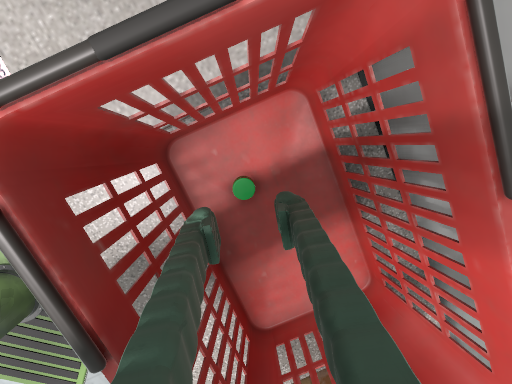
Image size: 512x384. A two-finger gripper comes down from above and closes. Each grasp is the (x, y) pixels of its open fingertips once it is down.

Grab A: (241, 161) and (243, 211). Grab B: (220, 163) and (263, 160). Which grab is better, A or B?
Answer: A

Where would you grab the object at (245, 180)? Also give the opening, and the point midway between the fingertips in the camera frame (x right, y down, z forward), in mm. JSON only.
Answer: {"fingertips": [[226, 187], [261, 186]], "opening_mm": 51, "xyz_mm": [-17, -7, 380]}

